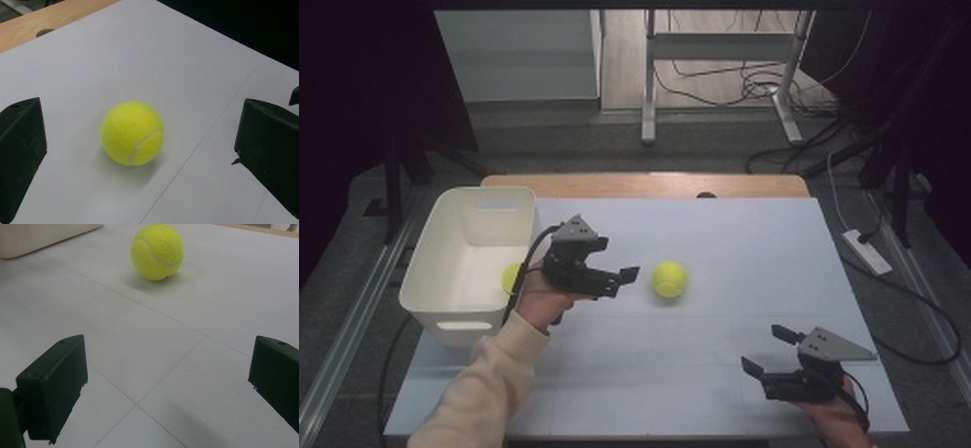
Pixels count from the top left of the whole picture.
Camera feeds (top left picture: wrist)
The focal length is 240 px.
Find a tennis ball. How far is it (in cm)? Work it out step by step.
Pixel: (132, 132)
Opposite edges: (132, 102), (132, 166)
Size in pixels = 166 - 102 = 64 px
Actual size ≈ 6.3 cm
Depth = focal length * actual size / size in pixels = 240 * 6.3 / 64 = 23.6 cm
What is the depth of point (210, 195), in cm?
25.6
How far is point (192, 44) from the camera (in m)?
0.448
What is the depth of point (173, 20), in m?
0.496
